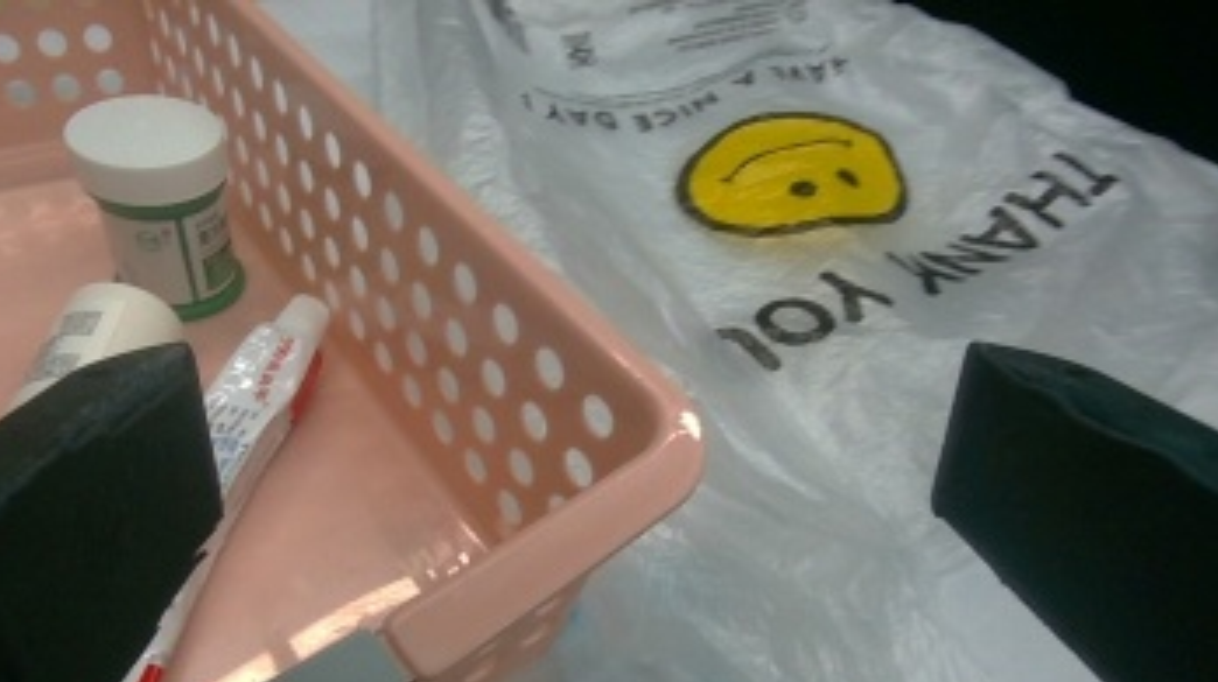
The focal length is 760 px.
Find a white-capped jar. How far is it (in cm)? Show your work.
Pixel: (145, 141)
Opposite edges: (129, 94), (211, 313)
Apparent span = √((211 − 129)² + (313 − 94)²) = 234 px
True span ≈ 6.6 cm
Depth = focal length × true span / apparent span = 760 × 6.6 / 234 = 21.4 cm
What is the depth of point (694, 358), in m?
0.265
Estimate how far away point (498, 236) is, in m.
0.157
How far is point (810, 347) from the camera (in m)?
0.278
